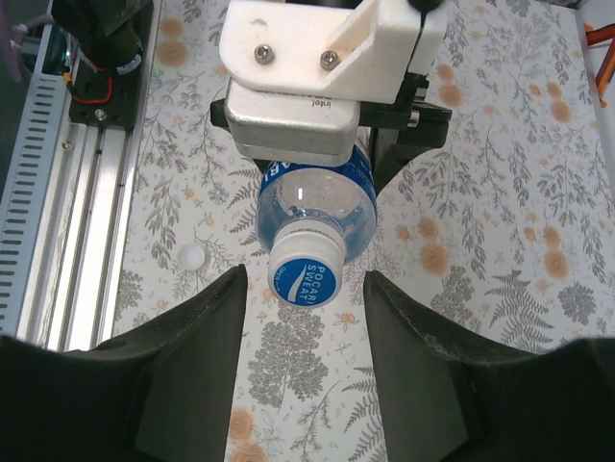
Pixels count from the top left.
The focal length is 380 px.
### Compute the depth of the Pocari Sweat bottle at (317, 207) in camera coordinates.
Approx. 0.171 metres

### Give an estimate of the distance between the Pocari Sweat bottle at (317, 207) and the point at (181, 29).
Approx. 0.460 metres

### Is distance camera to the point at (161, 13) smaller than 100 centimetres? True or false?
True

